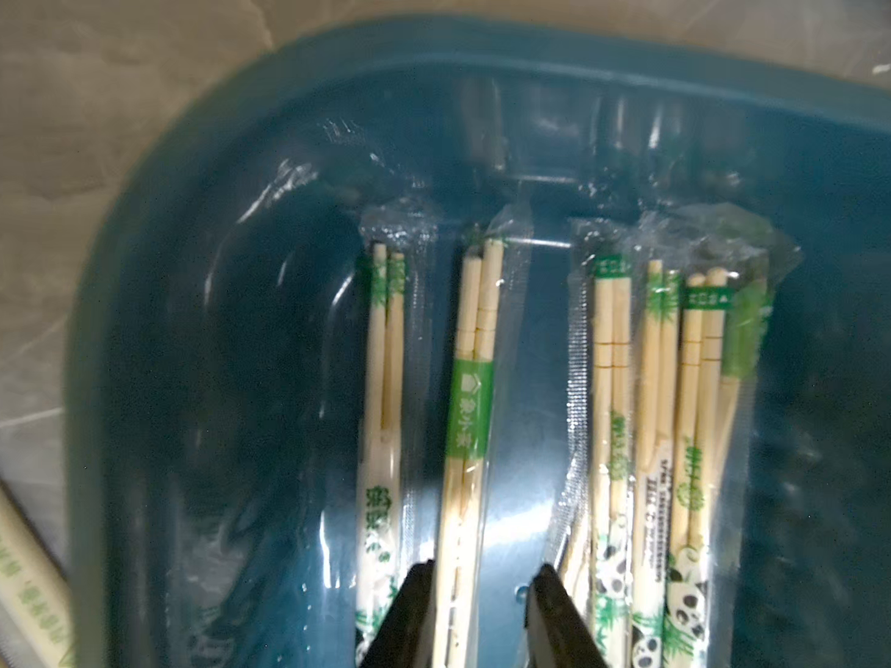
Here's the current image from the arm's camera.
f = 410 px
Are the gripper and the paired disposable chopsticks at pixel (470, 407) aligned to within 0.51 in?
no
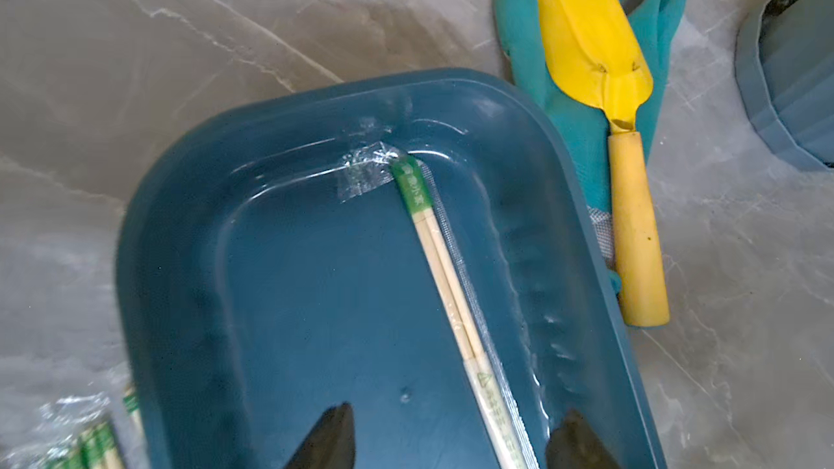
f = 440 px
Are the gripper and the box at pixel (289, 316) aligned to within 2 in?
no
